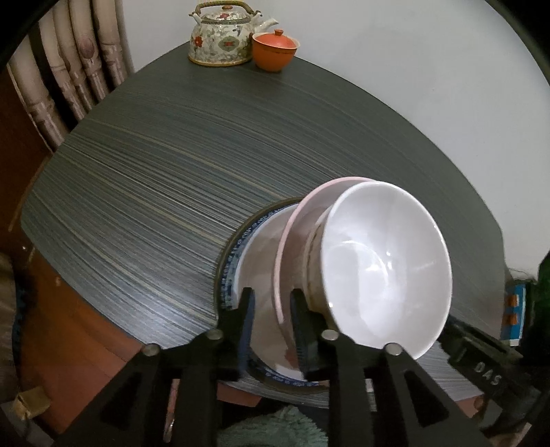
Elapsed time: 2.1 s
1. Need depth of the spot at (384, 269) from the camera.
15 cm.
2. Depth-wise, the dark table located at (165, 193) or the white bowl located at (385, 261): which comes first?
The white bowl.
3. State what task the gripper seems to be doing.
Stacking or unstacking dishes
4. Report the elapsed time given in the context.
2.1 s
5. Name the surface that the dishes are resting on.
A dark, finely striped tabletop
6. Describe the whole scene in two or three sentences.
Black gripper fingers reach in from the bottom of the view toward a stack of pale bowls and plates, with a white bowl tipped on its side nearest the camera. The dishes sit on a dark table with a fine striped texture, and a patterned teapot and a small orange lidded cup stand near its far edge. A reddish-brown floor is visible at the lower left.
